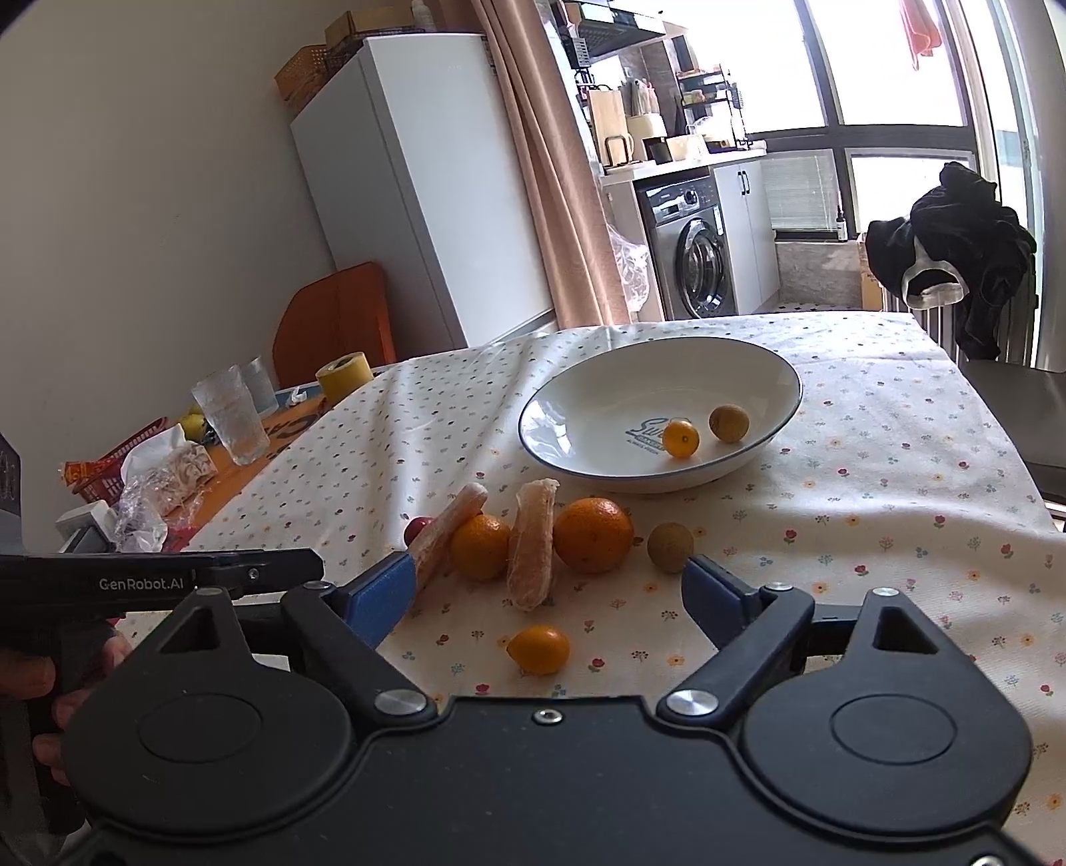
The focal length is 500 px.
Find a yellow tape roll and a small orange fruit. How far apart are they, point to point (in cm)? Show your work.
Yellow tape roll: at (346, 374), depth ≈ 65.8 cm
Small orange fruit: at (593, 530), depth ≈ 25.0 cm
Difference in the image plane ≈ 33.7 cm
Depth difference = 65.8 - 25.0 = 40.8 cm
Distance = √(difference in the image plane² + depth difference²) = √(33.7² + 40.8²) = 52.9 cm
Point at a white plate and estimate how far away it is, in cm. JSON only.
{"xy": [597, 422], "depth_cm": 39.9}
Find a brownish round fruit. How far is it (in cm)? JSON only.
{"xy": [671, 545], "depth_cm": 24.6}
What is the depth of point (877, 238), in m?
0.925
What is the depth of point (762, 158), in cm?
225.0
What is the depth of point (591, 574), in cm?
26.6
